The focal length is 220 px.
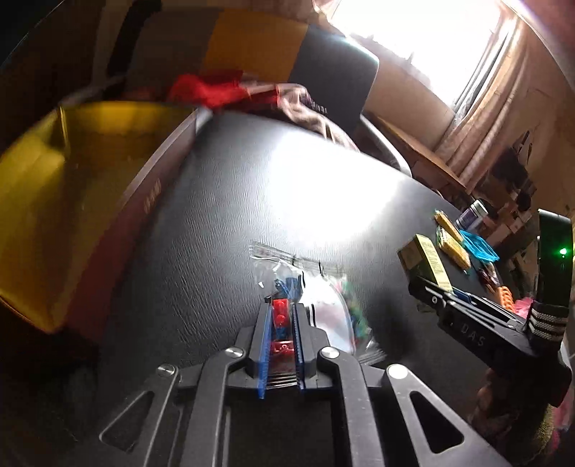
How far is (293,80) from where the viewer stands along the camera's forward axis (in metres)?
0.71

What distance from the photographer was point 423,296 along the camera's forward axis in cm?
16.2

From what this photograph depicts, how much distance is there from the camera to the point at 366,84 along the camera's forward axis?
2.436ft

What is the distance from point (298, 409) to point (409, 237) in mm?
296

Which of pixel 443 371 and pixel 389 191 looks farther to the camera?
pixel 389 191

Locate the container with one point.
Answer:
[72, 201]

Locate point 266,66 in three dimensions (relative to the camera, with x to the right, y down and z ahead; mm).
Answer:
(-66, -748, 662)

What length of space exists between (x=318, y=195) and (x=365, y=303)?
0.15 meters

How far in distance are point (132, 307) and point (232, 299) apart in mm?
76

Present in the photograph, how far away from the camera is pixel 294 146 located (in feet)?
1.18

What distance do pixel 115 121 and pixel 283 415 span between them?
0.39 meters

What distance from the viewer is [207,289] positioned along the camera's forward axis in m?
0.16

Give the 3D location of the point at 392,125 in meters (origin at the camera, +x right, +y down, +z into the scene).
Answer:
(0.649, -0.742, 1.028)

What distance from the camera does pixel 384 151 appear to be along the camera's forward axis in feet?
2.22

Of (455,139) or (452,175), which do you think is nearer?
(452,175)

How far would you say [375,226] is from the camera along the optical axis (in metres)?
0.29

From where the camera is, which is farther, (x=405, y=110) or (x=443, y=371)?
(x=405, y=110)

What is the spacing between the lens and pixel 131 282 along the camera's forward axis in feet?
0.44
